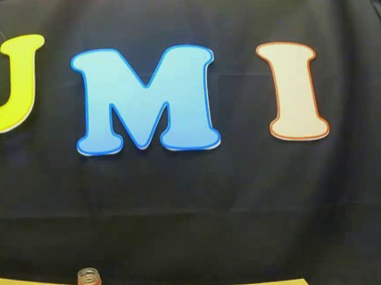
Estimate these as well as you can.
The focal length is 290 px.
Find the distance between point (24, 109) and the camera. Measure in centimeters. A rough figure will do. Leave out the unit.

63

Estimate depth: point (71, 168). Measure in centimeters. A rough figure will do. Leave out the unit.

65

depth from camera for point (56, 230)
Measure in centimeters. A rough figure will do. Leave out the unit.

64

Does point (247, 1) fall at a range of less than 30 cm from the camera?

No.

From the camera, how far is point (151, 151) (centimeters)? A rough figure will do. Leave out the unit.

67

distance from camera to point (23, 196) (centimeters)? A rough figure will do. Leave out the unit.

63

